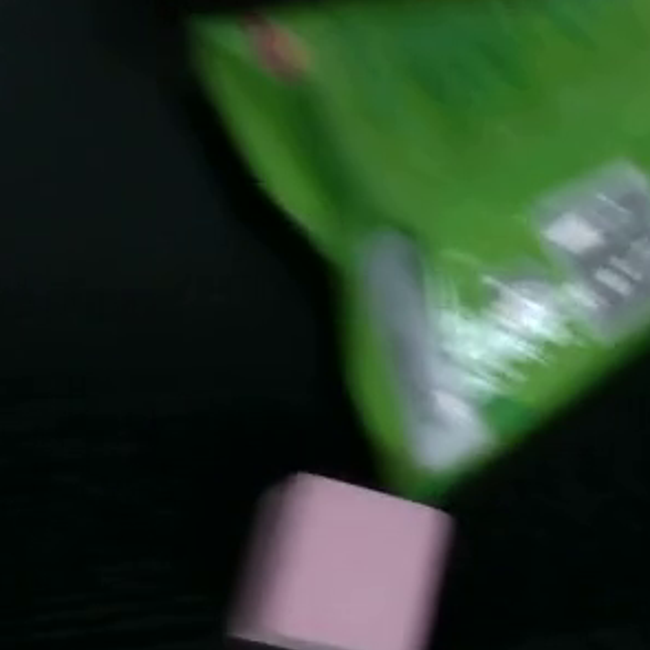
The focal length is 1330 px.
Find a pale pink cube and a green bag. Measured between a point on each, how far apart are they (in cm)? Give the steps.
Pale pink cube: at (347, 558), depth ≈ 31.6 cm
Green bag: at (532, 164), depth ≈ 33.7 cm
Offset in the image plane ≈ 10.6 cm
Depth offset = 33.7 - 31.6 = 2.1 cm
Total distance = √(offset in the image plane² + depth offset²) = √(10.6² + 2.1²) = 10.8 cm
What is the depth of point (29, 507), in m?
0.322
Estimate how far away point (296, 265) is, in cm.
36.4
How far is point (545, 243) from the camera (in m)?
0.332
